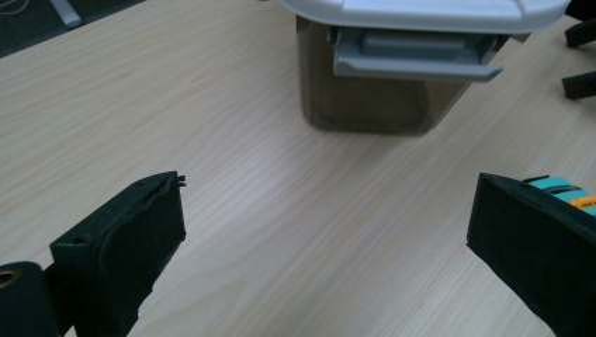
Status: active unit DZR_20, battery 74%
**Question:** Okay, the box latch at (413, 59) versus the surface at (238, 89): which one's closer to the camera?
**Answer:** box latch at (413, 59)

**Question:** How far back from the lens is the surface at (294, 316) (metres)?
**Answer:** 0.199

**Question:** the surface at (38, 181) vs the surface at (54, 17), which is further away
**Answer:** surface at (54, 17)

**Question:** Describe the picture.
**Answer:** A gripper's two dark jaws reach over a pale wooden surface, with a clear container with a grey lid at the top and a turquoise object partly hidden at the right.

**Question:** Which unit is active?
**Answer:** DZR_20

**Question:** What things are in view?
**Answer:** Lidded container, turquoise object, dark gripper jaws, wooden surface

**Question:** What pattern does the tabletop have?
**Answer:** Light wood grain

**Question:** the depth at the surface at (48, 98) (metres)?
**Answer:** 0.298

